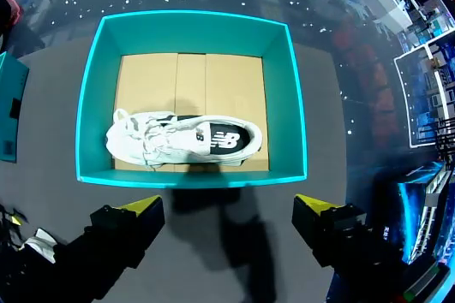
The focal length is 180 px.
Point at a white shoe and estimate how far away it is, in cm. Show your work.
Position in the image: (182, 141)
Edge pixels: (183, 163), (185, 117)
Apparent size = sqrt((185 - 183)**2 + (163 - 117)**2) = 46 px
Physical size ~ 7.5 cm
Distance from the camera = focal length * physical size / apparent size = 180 * 7.5 / 46 = 29.3 cm
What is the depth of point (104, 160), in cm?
29.9
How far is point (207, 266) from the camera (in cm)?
34.8
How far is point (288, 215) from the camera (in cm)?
40.6
